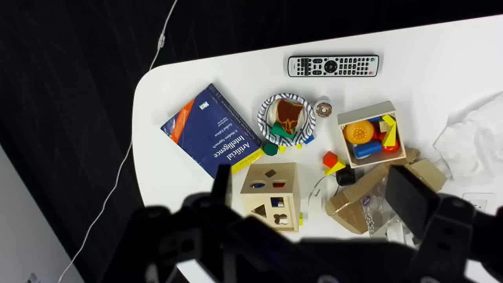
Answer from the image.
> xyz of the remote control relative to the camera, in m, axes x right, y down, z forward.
(0.216, -0.182, 0.680)
